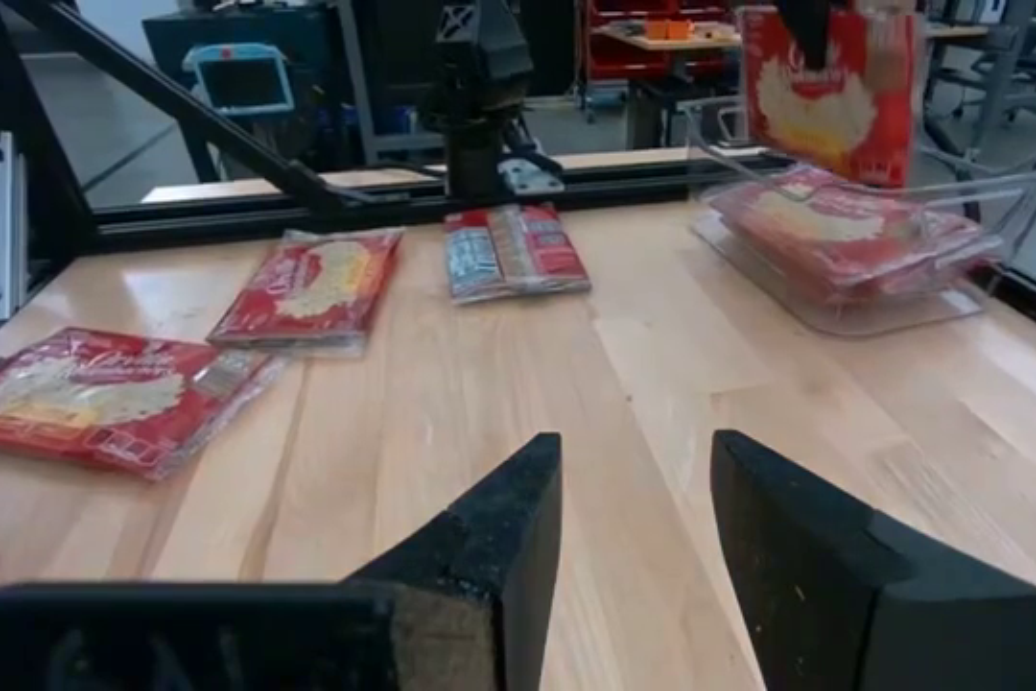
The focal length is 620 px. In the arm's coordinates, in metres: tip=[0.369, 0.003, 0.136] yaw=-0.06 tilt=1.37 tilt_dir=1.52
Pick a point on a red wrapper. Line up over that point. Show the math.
Red wrapper: at (104, 400)
Spot straight below the gripper: below the picture
Gap right in the picture ≈ -0.276 m
Gap up in the picture ≈ 0.188 m
Picture right, in the arm's axes = (cos(yaw), sin(yaw)) = (cos(-0.06), sin(-0.06)) = (0.998, -0.060)
Picture up, in the arm's axes = (-sin(yaw), cos(yaw)) = (0.060, 0.998)
Move = gap right × picture right + gap up × picture up = -0.276 × (0.998, -0.060) + 0.188 × (0.060, 0.998) = (-0.264, 0.204) m
Goal = tip + move = (0.369, 0.003) + (-0.264, 0.204) = (0.105, 0.207) m
Distance to move = √((-0.264)² + 0.204²) = 0.334 m
Lined up already (within 0.02 m)? 0.334 ≥ 0.02, so no
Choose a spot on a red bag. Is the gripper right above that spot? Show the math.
Red bag: at (829, 116)
Spot straight below the gripper: below the picture
Gap right in the picture ≈ 0.150 m
Gap up in the picture ≈ 0.334 m
Picture right, in the arm's axes = (cos(yaw), sin(yaw)) = (cos(-0.06), sin(-0.06)) = (0.998, -0.060)
Picture up, in the arm's axes = (-sin(yaw), cos(yaw)) = (0.060, 0.998)
Move = gap right × picture right + gap up × picture up = 0.150 × (0.998, -0.060) + 0.334 × (0.060, 0.998) = (0.170, 0.324) m
Goal = tip + move = (0.369, 0.003) + (0.170, 0.324) = (0.539, 0.327) m
Distance to move = √(0.170² + 0.324²) = 0.366 m
Lined up (within 0.02 m)? 0.366 ≥ 0.02, so no
